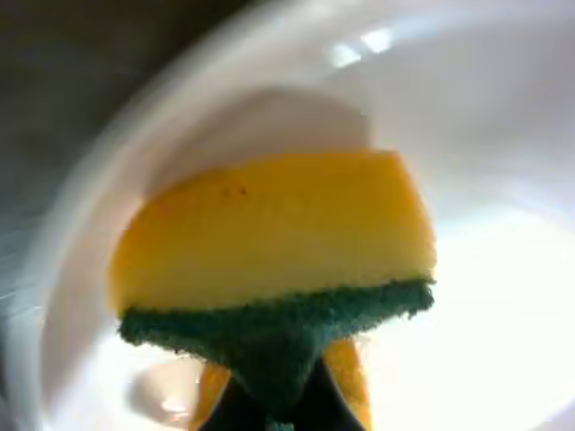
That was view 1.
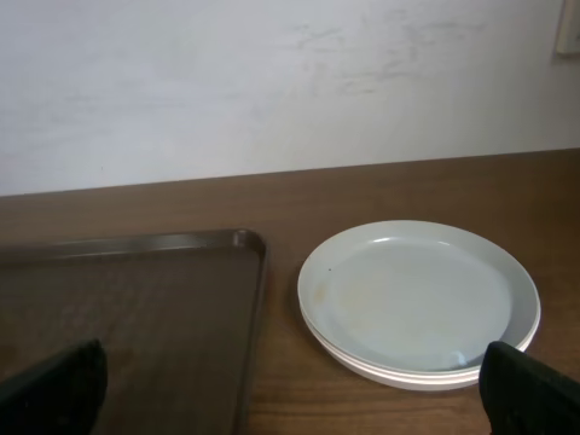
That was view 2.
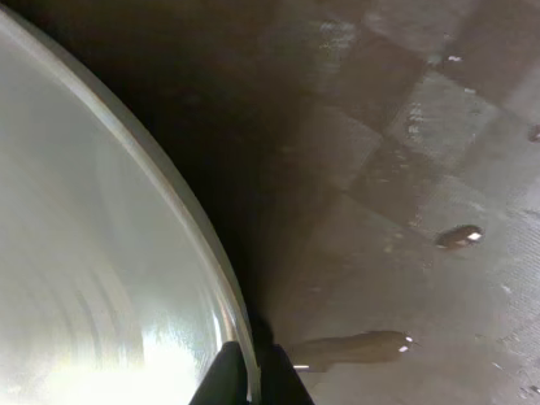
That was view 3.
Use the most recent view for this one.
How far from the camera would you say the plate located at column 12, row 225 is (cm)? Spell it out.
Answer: nine centimetres
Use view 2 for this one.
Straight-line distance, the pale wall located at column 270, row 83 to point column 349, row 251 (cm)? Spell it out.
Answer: twenty-nine centimetres
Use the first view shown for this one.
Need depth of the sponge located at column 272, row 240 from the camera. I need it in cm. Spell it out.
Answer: seven centimetres
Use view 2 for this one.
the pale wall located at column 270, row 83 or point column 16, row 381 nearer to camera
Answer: point column 16, row 381
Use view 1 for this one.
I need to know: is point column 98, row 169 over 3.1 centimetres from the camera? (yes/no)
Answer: yes
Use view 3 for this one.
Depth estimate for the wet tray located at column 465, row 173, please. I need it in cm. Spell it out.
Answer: seven centimetres
